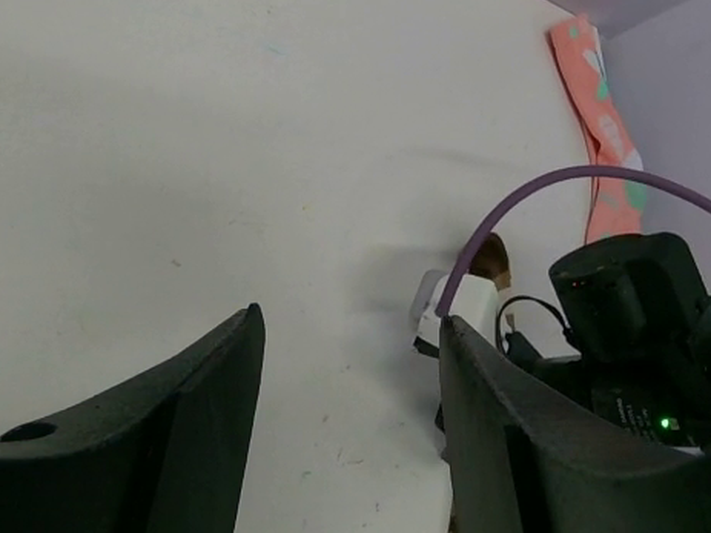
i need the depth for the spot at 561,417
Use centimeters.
8.4 centimeters
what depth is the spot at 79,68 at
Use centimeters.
35.5 centimeters
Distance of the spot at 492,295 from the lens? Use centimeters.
36.6 centimeters
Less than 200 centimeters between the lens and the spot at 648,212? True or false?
true
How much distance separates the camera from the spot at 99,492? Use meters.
0.064 meters
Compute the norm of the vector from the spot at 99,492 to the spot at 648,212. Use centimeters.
83.3 centimeters
